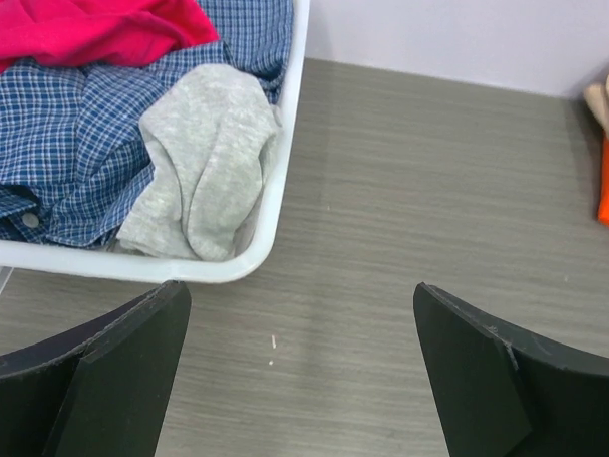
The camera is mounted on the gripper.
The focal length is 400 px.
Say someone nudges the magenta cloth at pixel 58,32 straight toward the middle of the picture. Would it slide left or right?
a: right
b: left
a
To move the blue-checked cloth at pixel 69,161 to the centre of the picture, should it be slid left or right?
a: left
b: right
b
